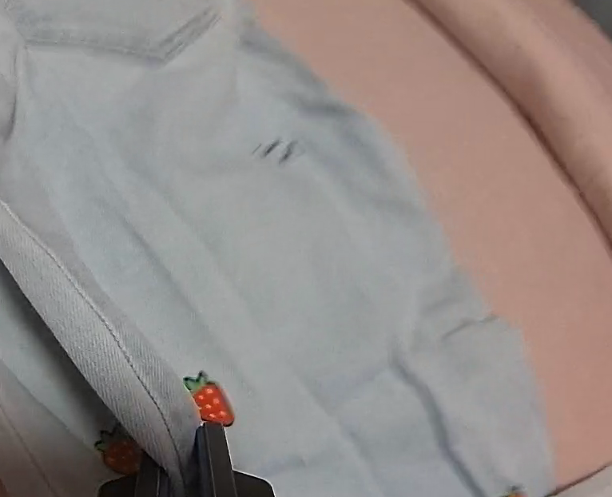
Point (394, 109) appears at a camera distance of 34.4 cm.
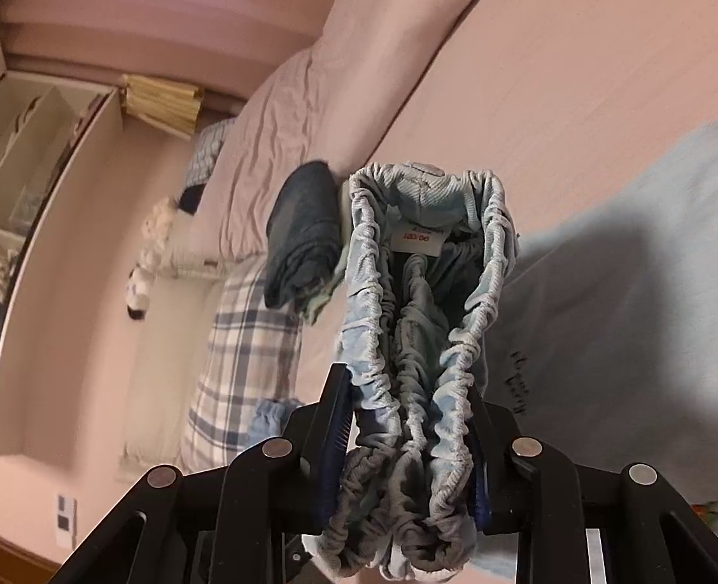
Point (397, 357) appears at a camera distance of 10.5 cm.
